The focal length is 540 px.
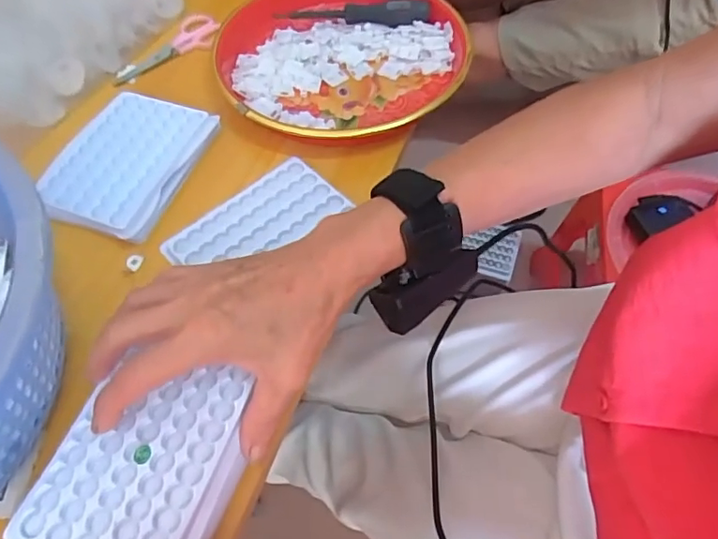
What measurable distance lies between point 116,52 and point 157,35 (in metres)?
0.04

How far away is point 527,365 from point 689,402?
0.18 m

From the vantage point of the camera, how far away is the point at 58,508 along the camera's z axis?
0.27 metres

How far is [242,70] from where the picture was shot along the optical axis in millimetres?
479

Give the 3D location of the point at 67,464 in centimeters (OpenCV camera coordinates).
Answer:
(-15.2, 10.1, 28.5)

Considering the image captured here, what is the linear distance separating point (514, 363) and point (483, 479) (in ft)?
0.33

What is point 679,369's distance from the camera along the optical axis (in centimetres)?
28.1

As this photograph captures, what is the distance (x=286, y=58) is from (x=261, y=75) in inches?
1.20

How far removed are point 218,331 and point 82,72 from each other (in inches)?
13.36

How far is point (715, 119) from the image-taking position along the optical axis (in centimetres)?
26.9

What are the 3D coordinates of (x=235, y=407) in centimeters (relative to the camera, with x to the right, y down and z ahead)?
(-6.7, 7.5, 29.7)

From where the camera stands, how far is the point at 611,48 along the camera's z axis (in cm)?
77.4

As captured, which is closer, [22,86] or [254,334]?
[254,334]

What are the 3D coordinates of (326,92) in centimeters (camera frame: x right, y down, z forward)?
(-2.8, -15.6, 47.1)

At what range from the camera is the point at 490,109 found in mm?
1172

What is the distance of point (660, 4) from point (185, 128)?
2.230 feet

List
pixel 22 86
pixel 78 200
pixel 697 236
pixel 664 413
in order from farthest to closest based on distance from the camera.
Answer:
1. pixel 22 86
2. pixel 78 200
3. pixel 664 413
4. pixel 697 236

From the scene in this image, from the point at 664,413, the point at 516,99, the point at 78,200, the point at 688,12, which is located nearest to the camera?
the point at 664,413

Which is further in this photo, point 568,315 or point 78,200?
point 568,315

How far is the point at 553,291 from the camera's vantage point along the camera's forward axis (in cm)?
50.1

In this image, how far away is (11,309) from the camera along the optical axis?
0.826 ft

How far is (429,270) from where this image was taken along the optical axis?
12.64 inches

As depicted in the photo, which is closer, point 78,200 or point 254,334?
point 254,334
